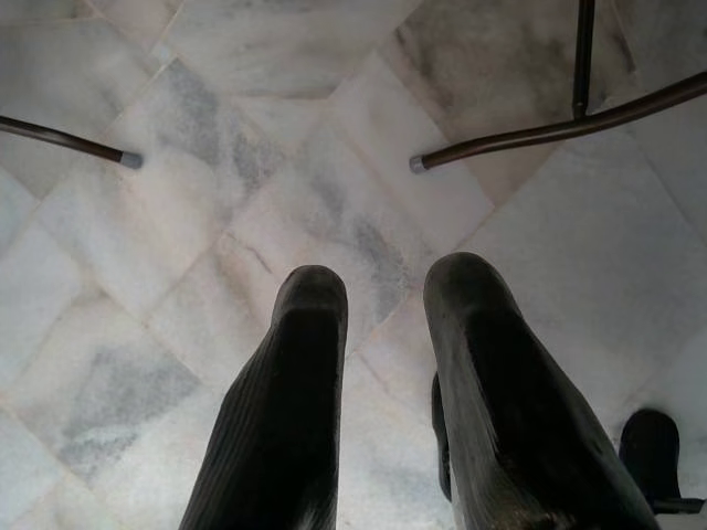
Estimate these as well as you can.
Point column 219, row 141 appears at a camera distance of 74.4 centimetres.
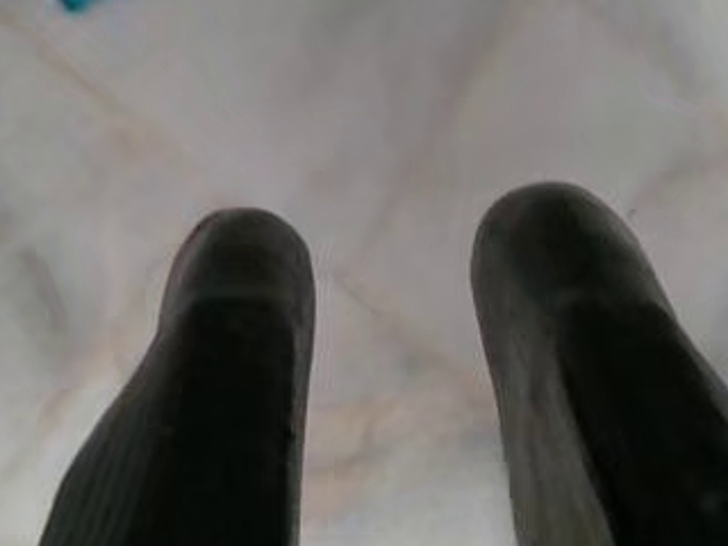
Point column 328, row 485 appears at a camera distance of 68.1 centimetres.
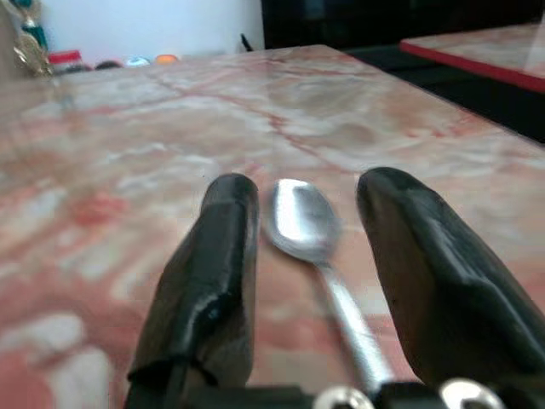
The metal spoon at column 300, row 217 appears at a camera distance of 19.4 centimetres.
